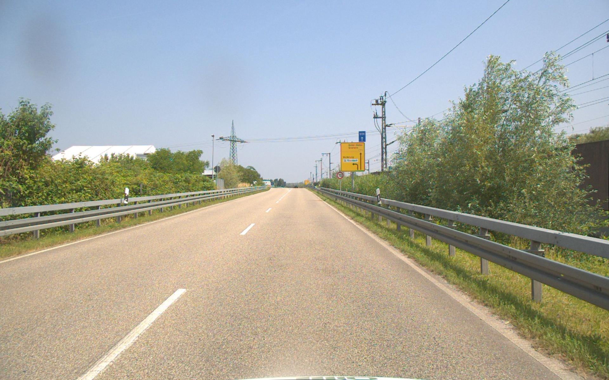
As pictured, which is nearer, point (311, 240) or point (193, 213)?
point (311, 240)

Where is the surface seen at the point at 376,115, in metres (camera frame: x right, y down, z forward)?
(7.73, -7.84, 58.97)

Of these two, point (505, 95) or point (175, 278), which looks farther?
point (505, 95)

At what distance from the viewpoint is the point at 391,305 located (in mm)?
6403

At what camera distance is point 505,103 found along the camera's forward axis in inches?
634

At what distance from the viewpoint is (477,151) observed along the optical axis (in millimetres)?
15073

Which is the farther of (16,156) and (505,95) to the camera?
(505,95)

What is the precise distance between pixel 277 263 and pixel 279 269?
704 mm

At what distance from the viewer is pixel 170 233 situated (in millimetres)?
14708

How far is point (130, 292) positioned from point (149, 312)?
118 centimetres

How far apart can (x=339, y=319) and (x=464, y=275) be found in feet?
9.60

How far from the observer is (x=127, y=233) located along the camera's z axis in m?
14.6

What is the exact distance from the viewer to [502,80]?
15.8 meters

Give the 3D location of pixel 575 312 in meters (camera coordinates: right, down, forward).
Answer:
(3.25, 1.47, 6.26)

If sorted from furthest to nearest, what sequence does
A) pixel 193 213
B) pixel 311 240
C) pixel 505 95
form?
pixel 193 213 > pixel 505 95 > pixel 311 240

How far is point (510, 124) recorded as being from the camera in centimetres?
1566

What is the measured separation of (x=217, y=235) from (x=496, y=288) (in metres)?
8.94

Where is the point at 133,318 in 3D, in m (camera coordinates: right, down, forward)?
(-1.96, 1.40, 5.71)

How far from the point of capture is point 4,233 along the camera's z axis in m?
10.9

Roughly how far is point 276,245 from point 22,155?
8236 millimetres

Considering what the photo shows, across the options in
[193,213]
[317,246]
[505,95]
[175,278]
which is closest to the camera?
[175,278]

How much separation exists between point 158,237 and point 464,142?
30.5 ft

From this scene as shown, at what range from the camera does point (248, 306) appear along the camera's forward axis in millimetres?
6269
